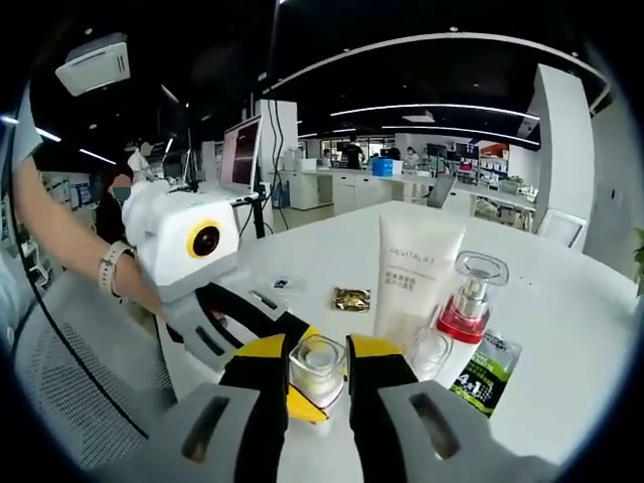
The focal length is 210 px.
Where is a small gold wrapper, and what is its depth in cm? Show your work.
Location: (352, 299)
Edges: (332, 298), (369, 302)
Apparent size = √((369 - 332)² + (302 - 298)²) = 37 px
Actual size ≈ 6.2 cm
Depth = focal length × actual size / apparent size = 210 × 6.2 / 37 = 35.2 cm
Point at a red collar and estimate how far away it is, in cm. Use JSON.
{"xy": [462, 325], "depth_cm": 10.6}
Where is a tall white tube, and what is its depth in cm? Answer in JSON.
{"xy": [414, 277], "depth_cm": 13.2}
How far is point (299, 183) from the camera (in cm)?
365.7
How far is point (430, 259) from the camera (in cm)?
12.3
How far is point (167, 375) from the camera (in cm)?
17.9
